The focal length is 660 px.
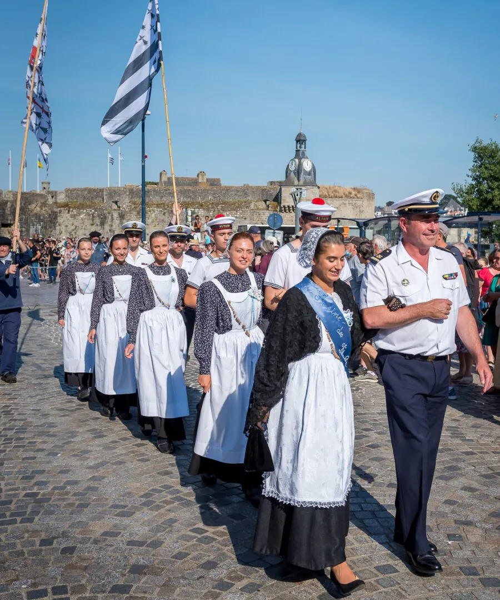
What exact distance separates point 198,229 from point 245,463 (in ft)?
67.7

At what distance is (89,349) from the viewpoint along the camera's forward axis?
8453 millimetres

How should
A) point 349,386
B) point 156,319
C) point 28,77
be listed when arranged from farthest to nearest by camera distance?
point 28,77 > point 156,319 > point 349,386

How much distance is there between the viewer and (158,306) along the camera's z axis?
6457mm

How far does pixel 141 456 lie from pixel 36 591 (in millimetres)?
2409

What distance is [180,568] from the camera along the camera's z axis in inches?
151

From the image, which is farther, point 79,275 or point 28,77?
point 28,77

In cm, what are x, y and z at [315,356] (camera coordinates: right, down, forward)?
(36, 31, 364)

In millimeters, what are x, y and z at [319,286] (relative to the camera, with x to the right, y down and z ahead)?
(393, -74, 3717)

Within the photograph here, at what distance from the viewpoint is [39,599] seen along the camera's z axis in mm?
3465

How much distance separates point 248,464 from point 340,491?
0.52m

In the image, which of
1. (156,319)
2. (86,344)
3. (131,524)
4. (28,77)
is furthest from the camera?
(28,77)

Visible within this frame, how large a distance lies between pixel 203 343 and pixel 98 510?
1.41 metres

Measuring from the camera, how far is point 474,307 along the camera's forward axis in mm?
9711

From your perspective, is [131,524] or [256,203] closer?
[131,524]

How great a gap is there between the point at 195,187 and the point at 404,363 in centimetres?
5564

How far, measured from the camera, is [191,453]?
5.63 meters

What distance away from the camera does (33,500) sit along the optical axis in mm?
4883

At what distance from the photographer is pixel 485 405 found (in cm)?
783

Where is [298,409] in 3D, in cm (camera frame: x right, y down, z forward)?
(26, 60, 358)

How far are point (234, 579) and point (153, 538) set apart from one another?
2.44 ft

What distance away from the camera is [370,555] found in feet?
13.1
